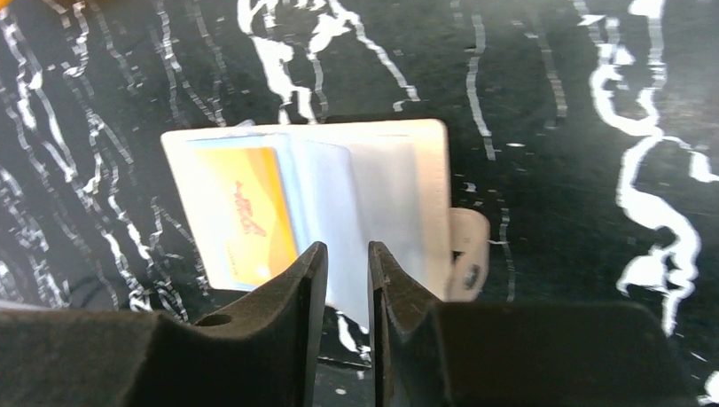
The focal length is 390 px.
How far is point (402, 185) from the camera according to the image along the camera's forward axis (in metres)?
0.168

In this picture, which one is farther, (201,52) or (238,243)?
(238,243)

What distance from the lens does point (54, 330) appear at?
33 millimetres

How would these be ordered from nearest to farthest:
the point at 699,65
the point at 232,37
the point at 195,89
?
the point at 699,65 → the point at 232,37 → the point at 195,89

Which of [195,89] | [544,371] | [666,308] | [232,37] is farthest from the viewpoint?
[195,89]

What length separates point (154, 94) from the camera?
216mm

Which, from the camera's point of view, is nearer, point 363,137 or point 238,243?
point 363,137

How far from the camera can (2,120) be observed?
0.955 feet

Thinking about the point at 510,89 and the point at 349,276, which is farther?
the point at 349,276

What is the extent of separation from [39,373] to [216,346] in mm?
19

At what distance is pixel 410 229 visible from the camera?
17.5 centimetres

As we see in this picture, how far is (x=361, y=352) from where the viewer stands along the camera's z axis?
0.235 m

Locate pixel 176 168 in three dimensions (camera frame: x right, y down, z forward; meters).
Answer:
(-0.105, -0.020, 0.222)

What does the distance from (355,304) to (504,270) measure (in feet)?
0.262

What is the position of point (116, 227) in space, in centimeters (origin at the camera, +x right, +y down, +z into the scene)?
(-18.2, 1.8, 28.8)

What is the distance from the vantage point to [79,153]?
0.269 m

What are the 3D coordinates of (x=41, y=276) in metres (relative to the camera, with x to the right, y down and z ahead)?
(-0.315, 0.072, 0.381)

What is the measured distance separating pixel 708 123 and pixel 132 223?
320 millimetres

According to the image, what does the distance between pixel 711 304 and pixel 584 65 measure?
4.11 inches

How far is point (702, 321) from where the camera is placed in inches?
5.79

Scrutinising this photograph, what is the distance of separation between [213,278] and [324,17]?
175 millimetres

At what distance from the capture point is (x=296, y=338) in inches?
3.93

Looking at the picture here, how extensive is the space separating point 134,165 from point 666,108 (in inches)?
10.93
